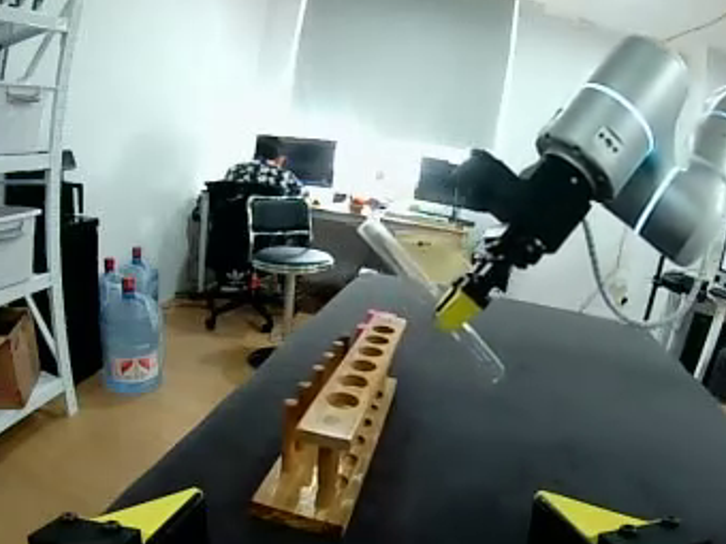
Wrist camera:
the depth at the point at <475, 195>? I need it in meters. Approximately 0.404 m.
which is nearer, the point at <575, 203> or the point at <214, 48> The point at <575, 203> is nearer the lens.
Which is farther from the spot the photo was taken from, the point at <455, 521> or the point at <492, 212>? That's the point at <492, 212>.
How far is the point at <455, 521> away from the point at <240, 316>? I need it in meters. I'd say 2.671 m.
Depth of the point at <240, 316> from the viewer? I need it in meters. I'd estimate 2.818 m.
From where this photo was taken, how far away is the point at <351, 45>? I need it in meters. The point at <351, 45> sits about 2.902 m away.
Q: distance between the point at <214, 48> and the point at <475, 195>? I need it in meters. ~2.856 m
